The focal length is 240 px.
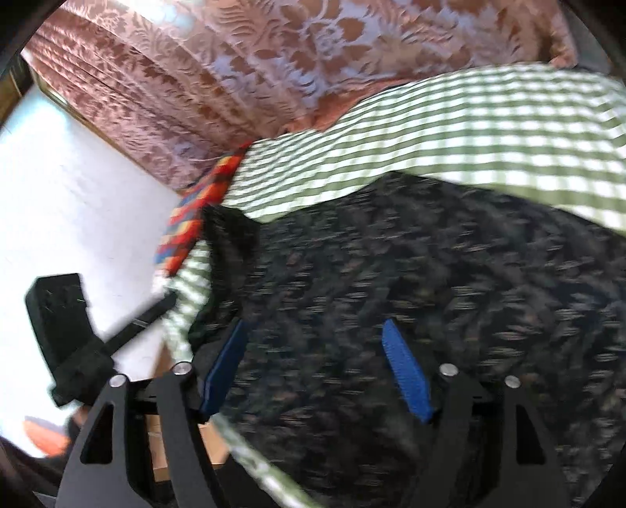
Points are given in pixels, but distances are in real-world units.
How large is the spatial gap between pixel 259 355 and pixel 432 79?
1.453 ft

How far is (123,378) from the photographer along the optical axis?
61 millimetres

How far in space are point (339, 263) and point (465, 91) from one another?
0.285 metres

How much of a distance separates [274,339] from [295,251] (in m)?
0.094

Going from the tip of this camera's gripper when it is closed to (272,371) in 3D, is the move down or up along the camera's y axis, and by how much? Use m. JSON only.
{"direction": "down", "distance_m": 0.052}

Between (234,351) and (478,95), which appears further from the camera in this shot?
(478,95)

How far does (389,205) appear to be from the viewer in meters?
0.189

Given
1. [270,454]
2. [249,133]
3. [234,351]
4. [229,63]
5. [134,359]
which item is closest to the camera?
[234,351]

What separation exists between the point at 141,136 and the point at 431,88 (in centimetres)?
91.8

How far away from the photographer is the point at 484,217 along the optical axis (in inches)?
4.92

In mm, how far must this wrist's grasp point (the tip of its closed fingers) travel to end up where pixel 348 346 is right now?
44

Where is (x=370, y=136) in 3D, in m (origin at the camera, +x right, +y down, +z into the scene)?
(0.079, -0.171, 0.291)

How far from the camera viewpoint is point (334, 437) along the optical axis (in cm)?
12.5

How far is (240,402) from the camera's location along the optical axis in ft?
0.566

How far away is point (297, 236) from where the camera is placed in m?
0.258

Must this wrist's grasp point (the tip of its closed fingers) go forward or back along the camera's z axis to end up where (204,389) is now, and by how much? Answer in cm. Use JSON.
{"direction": "back", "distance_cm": 6.3}

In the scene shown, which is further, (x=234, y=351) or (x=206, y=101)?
(x=206, y=101)

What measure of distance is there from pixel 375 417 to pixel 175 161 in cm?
97.6

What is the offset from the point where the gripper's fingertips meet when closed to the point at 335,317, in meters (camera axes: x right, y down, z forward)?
(0.016, 0.006, 0.050)

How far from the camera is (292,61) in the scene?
0.325m

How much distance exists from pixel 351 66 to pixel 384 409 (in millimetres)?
517

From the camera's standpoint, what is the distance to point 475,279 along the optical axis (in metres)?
0.124

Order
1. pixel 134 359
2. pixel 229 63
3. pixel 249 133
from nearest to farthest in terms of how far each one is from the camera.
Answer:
1. pixel 229 63
2. pixel 249 133
3. pixel 134 359

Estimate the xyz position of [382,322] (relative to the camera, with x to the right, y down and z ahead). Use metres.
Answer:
(0.047, 0.040, 0.153)

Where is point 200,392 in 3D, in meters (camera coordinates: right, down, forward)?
(-0.037, 0.043, 0.065)

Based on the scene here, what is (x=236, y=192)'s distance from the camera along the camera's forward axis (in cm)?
57.2

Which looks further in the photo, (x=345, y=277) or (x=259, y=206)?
(x=259, y=206)
